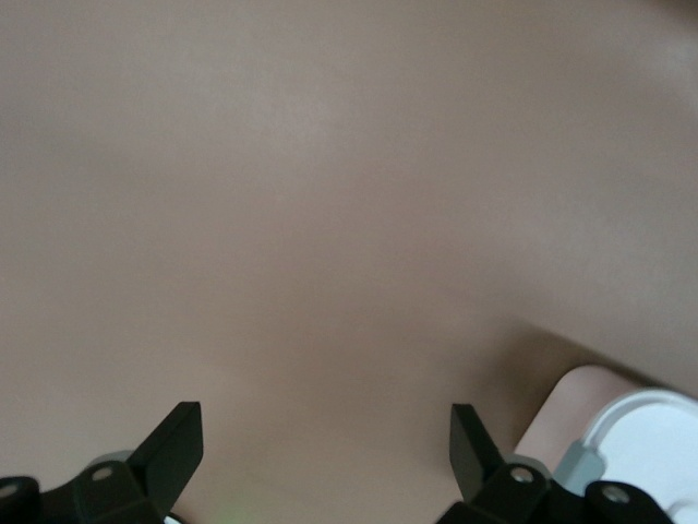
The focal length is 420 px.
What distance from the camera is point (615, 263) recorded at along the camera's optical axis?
1.789 feet

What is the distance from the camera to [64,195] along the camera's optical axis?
1.875 ft

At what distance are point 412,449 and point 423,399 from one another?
0.082m

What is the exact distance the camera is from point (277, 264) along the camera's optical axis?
1.880ft

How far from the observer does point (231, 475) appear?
0.644 metres

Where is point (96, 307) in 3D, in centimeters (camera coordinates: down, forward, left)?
(5.8, 60.2, 36.7)

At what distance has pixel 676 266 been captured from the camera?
54.1 centimetres

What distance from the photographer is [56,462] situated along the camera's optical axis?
658 millimetres

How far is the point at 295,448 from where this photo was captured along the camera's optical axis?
62.8cm

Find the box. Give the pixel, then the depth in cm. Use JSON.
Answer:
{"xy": [644, 436], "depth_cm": 42.3}

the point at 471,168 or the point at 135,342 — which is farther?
the point at 135,342

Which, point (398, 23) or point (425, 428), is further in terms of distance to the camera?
point (425, 428)

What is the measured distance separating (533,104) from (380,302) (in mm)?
315

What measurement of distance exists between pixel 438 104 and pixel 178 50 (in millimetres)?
333

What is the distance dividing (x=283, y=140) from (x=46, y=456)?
2.017ft

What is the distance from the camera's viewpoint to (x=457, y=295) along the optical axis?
0.567 metres

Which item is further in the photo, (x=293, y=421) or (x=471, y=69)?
(x=293, y=421)

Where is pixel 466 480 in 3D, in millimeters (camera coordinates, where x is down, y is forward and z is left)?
(67, 131, -35)
